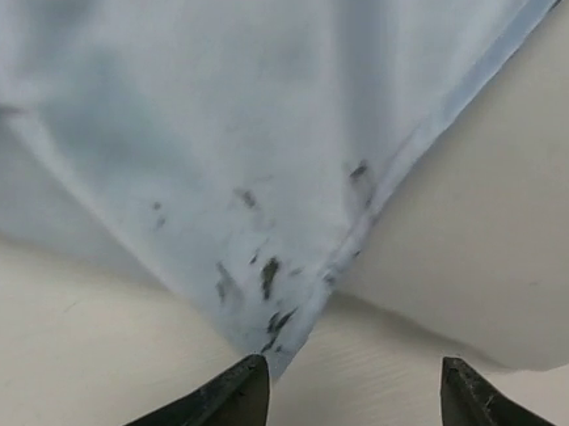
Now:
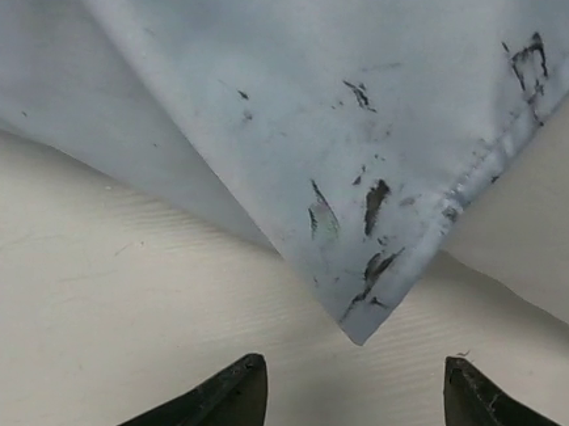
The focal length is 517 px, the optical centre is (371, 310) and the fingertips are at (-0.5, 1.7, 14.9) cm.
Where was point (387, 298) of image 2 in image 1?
[289, 345]
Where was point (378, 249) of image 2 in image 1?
[276, 309]
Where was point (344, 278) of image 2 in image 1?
[252, 334]
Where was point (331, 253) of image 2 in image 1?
[239, 316]
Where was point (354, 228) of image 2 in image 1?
[255, 295]
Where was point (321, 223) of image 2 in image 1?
[229, 294]
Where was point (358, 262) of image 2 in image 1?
[262, 321]
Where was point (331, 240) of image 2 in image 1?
[238, 306]
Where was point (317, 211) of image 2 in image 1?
[225, 285]
